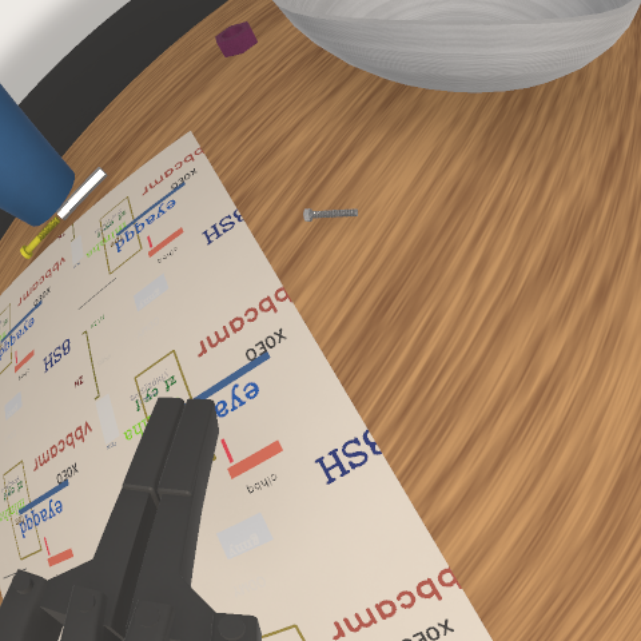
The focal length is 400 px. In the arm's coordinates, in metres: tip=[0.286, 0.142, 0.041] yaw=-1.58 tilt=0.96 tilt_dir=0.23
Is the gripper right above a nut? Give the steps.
Nut: at (237, 42)
Going straight down, the gripper lands at: (225, 426)
Offset right in the picture ≈ -0.017 m, ignoring height (the point only appears right of the landing spot because of the viewpoint)
Offset up in the picture ≈ 0.241 m
Picture right, in the arm's axes = (cos(yaw), sin(yaw)) = (cos(-1.58), sin(-1.58)) = (-0.009, -1.000)
Picture up, in the arm's axes = (-sin(yaw), cos(yaw)) = (1.000, -0.009)
Move = offset right × picture right + offset up × picture up = -0.017 × (-0.009, -1.000) + 0.241 × (1.000, -0.009) = (0.241, 0.015) m
Target = tip + move = (0.286, 0.142) + (0.241, 0.015) = (0.527, 0.157) m
Length of the move = √(0.241² + 0.015²) = 0.241 m
Lined up (within 0.02 m)? 0.241 ≥ 0.02, so no
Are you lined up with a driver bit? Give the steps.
Driver bit: at (82, 192)
Going straight down, the gripper lands at: (225, 426)
Offset right in the picture ≈ -0.117 m
Offset up in the picture ≈ 0.140 m
Picture right, in the arm's axes = (cos(yaw), sin(yaw)) = (cos(-1.58), sin(-1.58)) = (-0.009, -1.000)
Picture up, in the arm's axes = (-sin(yaw), cos(yaw)) = (1.000, -0.009)
Move = offset right × picture right + offset up × picture up = -0.117 × (-0.009, -1.000) + 0.140 × (1.000, -0.009) = (0.141, 0.116) m
Target = tip + move = (0.286, 0.142) + (0.141, 0.116) = (0.427, 0.258) m
Length of the move = √(0.141² + 0.116²) = 0.183 m
Lined up (within 0.02 m)? 0.183 ≥ 0.02, so no
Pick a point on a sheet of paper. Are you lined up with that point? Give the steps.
Sheet of paper: at (281, 405)
Going straight down, the gripper lands at: (225, 426)
Offset right in the picture ≈ 0.020 m
Offset up in the picture ≈ 0.006 m
Picture right, in the arm's axes = (cos(yaw), sin(yaw)) = (cos(-1.58), sin(-1.58)) = (-0.009, -1.000)
Picture up, in the arm's axes = (-sin(yaw), cos(yaw)) = (1.000, -0.009)
Move = offset right × picture right + offset up × picture up = 0.020 × (-0.009, -1.000) + 0.006 × (1.000, -0.009) = (0.006, -0.020) m
Target = tip + move = (0.286, 0.142) + (0.006, -0.020) = (0.292, 0.122) m
Length of the move = √(0.006² + (-0.020)²) = 0.021 m
Lined up (within 0.02 m)? 0.021 ≥ 0.02, so no
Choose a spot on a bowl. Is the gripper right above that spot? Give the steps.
Bowl: at (464, 42)
Going straight down, the gripper lands at: (225, 426)
Offset right in the picture ≈ 0.097 m
Offset up in the picture ≈ 0.098 m
Picture right, in the arm's axes = (cos(yaw), sin(yaw)) = (cos(-1.58), sin(-1.58)) = (-0.009, -1.000)
Picture up, in the arm's axes = (-sin(yaw), cos(yaw)) = (1.000, -0.009)
Move = offset right × picture right + offset up × picture up = 0.097 × (-0.009, -1.000) + 0.098 × (1.000, -0.009) = (0.097, -0.098) m
Target = tip + move = (0.286, 0.142) + (0.097, -0.098) = (0.383, 0.044) m
Length of the move = √(0.097² + (-0.098)²) = 0.138 m
Lined up (within 0.02 m)? 0.138 ≥ 0.02, so no
